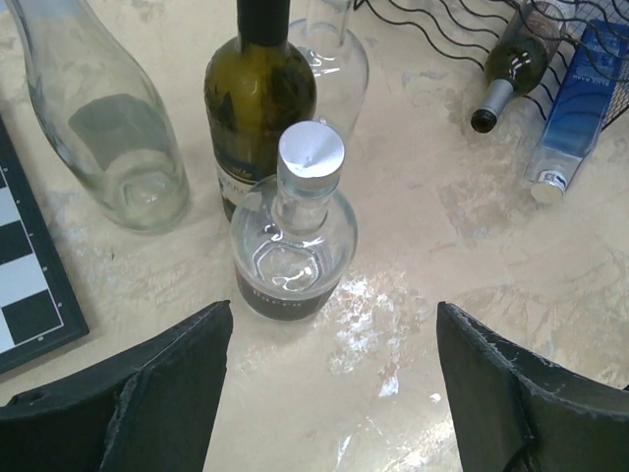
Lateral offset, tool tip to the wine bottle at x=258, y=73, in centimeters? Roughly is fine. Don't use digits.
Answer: left by five centimetres
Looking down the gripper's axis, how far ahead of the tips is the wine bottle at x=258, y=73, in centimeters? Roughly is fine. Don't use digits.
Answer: sixteen centimetres
